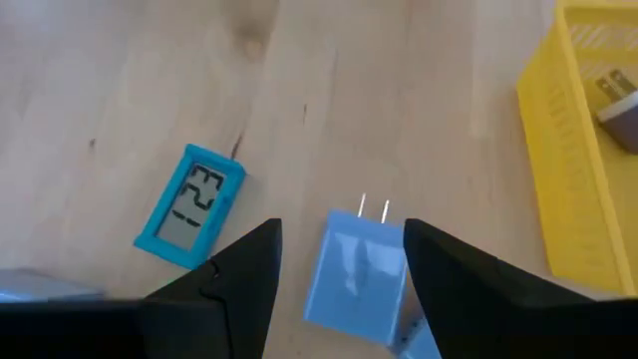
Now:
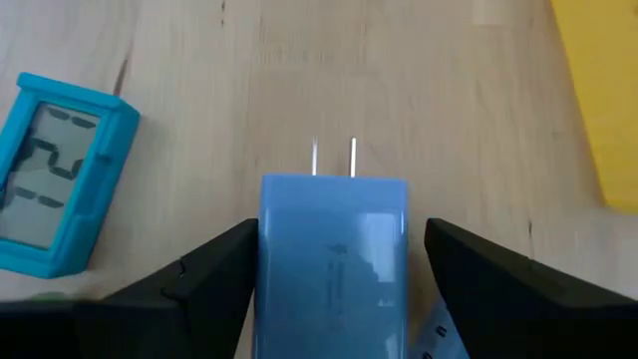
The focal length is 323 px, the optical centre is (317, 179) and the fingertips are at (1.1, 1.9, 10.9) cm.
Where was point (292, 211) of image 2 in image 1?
[342, 237]
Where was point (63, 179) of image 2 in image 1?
[201, 210]
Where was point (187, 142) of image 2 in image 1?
[274, 193]
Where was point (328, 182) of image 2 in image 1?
[367, 224]
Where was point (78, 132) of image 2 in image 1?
[213, 181]
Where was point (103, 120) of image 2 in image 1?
[228, 176]
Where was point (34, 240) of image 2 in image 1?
[181, 244]
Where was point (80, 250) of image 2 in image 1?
[204, 254]
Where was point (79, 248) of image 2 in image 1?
[204, 253]
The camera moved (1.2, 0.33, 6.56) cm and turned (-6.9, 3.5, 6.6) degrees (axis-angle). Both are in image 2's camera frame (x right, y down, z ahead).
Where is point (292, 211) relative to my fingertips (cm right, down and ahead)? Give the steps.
Same point in image 1: (342, 237)
Lens distortion: small
With the camera's turn undone = (342, 237) rotated by (6.9, -3.5, -6.6) degrees = (326, 195)
Disparity in x = 326 − 292 = 34 px
Pixels from centre = 326 − 317 = 9 px
Depth = (focal length × move right − pixels from centre × move ahead) / disparity = (323 × 1.2 − 9 × 6.56) / 34 = (387.6 − 59.04) / 34 = 328.56 / 34 = 9.7 cm
Right of the camera = (x − centre x) × depth / focal length = (292 − 317) × 9.7 / 323 = -0.8 cm
Down from the camera = (y − centre y) × depth / focal length = (211 − 179) × 9.7 / 323 = 1.0 cm
Offset = (right, down, depth) − fingertips = (-0.8, 1.0, 9.7) − (1.1, 1.9, 10.9) = (-1.9, -0.9, -1.2) cm
Between the fingers? maybe
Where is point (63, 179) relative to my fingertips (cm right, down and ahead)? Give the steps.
Same point in image 1: (201, 210)
Lens distortion: small
With the camera's turn undone = (201, 210) rotated by (6.9, -3.5, -6.6) degrees = (181, 186)
Disparity in x = 181 − 63 = 118 px
Pixels from centre = 181 − 317 = -136 px
Depth = (focal length × move right − pixels from centre × move ahead) / disparity = (323 × 1.2 − (-136) × 6.56) / 118 = (387.6 − (-892.16)) / 118 = 1279.76 / 118 = 10.8 cm
Right of the camera = (x − centre x) × depth / focal length = (63 − 317) × 10.8 / 323 = -8.5 cm
Down from the camera = (y − centre y) × depth / focal length = (179 − 179) × 10.8 / 323 = 0.0 cm
Offset = (right, down, depth) − fingertips = (-8.5, 0.0, 10.8) − (1.1, 1.9, 10.9) = (-9.6, -1.9, -0.1) cm
Between the fingers? no
